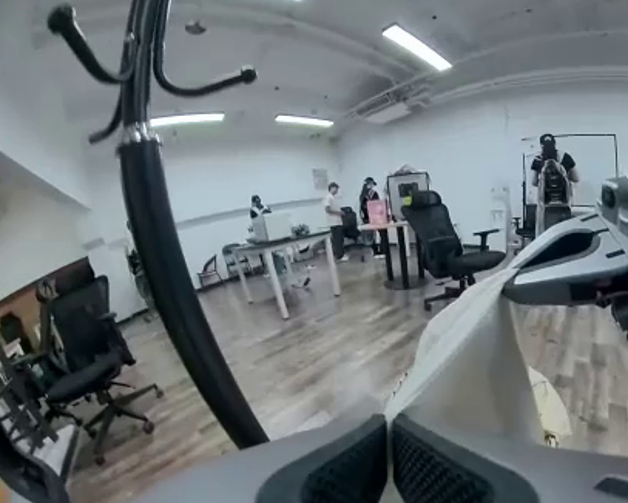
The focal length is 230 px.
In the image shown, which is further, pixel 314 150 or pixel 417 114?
pixel 314 150

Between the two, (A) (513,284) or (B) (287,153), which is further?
(B) (287,153)

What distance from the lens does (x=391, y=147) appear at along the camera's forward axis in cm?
489.3

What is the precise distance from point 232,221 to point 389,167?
354.8 cm

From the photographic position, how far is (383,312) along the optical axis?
192.4cm

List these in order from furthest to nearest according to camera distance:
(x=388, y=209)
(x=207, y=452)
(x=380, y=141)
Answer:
(x=380, y=141) > (x=388, y=209) > (x=207, y=452)

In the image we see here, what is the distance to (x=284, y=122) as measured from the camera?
5165 millimetres

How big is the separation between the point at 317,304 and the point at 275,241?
798mm

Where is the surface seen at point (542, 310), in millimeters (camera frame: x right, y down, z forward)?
(1751, 378, 1201)

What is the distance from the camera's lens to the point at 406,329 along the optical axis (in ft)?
5.00

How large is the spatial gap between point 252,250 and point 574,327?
2.83 m

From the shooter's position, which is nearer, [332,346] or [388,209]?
[332,346]

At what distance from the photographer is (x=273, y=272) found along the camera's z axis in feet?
7.38

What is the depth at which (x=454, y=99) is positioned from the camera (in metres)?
3.54

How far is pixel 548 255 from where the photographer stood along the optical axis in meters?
0.14

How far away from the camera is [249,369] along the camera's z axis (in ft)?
5.00

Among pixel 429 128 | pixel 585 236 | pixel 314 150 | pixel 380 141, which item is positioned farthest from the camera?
pixel 314 150

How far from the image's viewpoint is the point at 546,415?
23.1 centimetres

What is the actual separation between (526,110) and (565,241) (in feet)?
14.59

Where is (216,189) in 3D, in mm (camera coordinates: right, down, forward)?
(-2003, -1306, 4955)

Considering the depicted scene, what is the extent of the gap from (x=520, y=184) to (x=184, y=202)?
234.25 inches

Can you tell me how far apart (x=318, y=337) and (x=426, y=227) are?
1292mm

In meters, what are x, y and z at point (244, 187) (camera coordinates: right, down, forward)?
(-1.507, -1.389, 5.250)
